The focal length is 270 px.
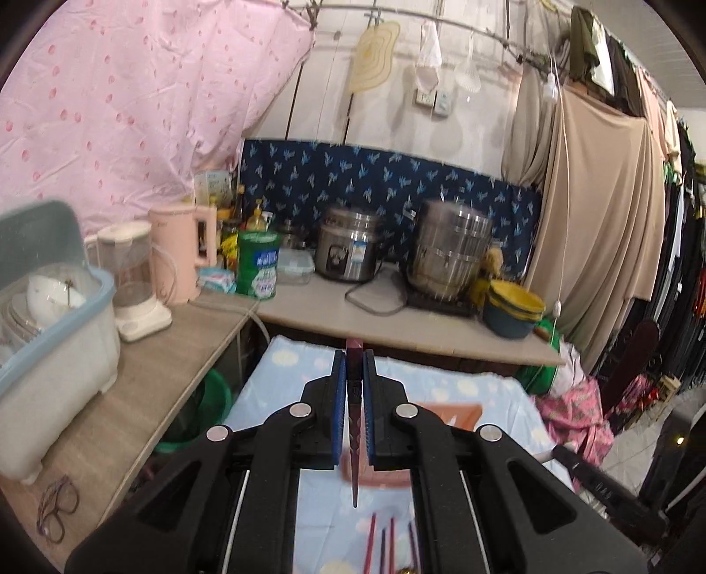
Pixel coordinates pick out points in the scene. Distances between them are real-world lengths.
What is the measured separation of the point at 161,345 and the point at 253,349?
42.7cm

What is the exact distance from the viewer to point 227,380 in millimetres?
756

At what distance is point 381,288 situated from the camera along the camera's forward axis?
102.4cm

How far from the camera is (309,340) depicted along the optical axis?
734mm

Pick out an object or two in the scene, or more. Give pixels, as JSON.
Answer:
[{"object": "dark red chopstick", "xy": [354, 424]}]

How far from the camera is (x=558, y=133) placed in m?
0.82

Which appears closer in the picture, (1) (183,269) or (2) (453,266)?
(1) (183,269)

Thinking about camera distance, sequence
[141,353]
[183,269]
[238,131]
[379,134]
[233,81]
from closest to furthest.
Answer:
[141,353], [183,269], [233,81], [238,131], [379,134]

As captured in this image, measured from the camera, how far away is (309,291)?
882mm

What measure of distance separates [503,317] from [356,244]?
1.845 feet

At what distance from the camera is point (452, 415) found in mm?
353

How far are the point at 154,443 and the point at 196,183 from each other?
0.96 meters

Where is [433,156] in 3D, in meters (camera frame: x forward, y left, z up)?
(1.148, -0.379, 0.619)

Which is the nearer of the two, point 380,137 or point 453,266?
point 453,266

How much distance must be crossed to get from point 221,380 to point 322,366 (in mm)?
347

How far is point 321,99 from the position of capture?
1067 mm

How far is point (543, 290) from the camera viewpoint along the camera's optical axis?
1067 mm

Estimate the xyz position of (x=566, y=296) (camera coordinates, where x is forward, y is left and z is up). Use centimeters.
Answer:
(107.7, -108.8, -5.4)
